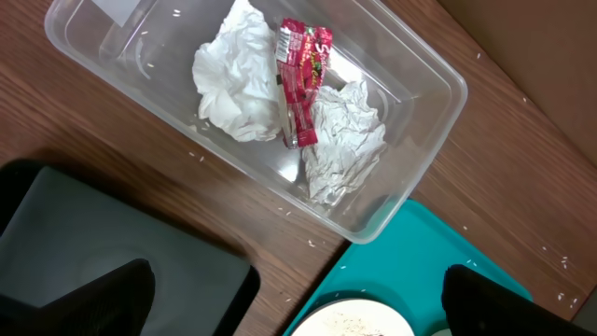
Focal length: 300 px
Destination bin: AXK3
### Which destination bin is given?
AXK3

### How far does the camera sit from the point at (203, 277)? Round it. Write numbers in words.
thirty-five centimetres

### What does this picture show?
A clear plastic container holding two crumpled white tissues and a red wrapper sits on a wooden surface, with a dark grey object and a teal one nearby and black gripper fingers at the edge.

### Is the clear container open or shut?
Open

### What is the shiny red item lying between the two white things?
A food wrapper

